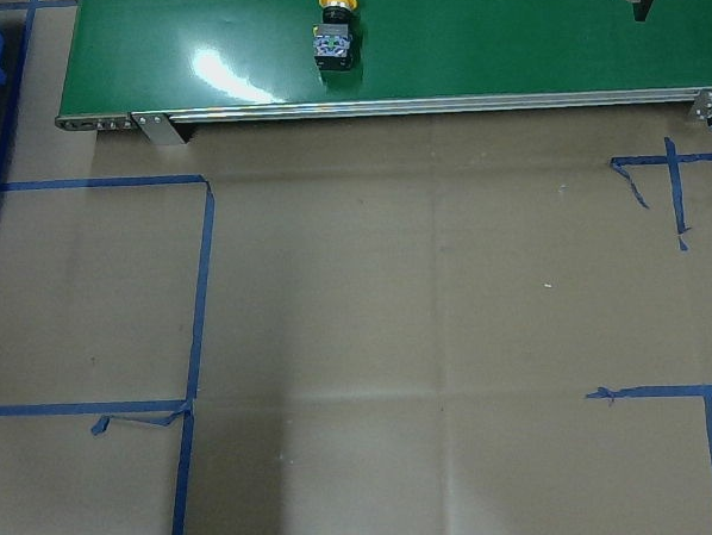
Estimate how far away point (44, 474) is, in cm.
77.5
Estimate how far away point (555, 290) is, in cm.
82.5
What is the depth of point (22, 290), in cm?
85.8
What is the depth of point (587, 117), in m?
0.902
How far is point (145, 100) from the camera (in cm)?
86.2
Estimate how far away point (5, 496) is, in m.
0.771
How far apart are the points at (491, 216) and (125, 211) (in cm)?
38.8
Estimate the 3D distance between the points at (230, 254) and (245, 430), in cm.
17.9
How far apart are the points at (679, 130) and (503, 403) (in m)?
0.348
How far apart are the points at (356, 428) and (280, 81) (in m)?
0.355
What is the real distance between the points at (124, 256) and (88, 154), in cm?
13.1
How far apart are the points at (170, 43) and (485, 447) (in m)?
0.526
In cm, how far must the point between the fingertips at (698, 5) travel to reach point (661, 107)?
26.0
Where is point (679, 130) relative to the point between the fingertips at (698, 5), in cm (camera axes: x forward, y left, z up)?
24.7, -6.2, -8.1
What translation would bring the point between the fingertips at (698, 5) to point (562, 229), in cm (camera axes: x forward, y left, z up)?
20.4, 7.0, -18.5
